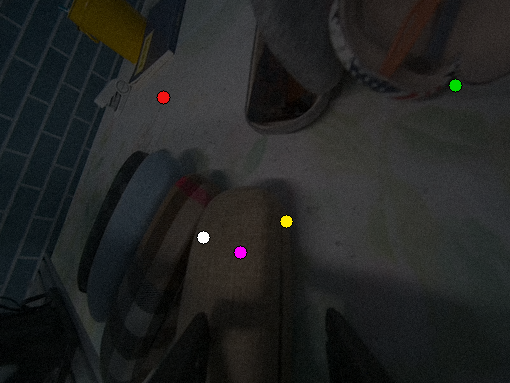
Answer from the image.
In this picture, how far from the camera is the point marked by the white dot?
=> Close to 120 millimetres.
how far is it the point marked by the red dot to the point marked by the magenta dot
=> Straight line: 314 millimetres.
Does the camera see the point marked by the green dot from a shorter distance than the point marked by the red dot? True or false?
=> true
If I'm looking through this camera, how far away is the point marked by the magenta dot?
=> I'd say 104 millimetres.
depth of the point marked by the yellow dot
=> About 124 millimetres.
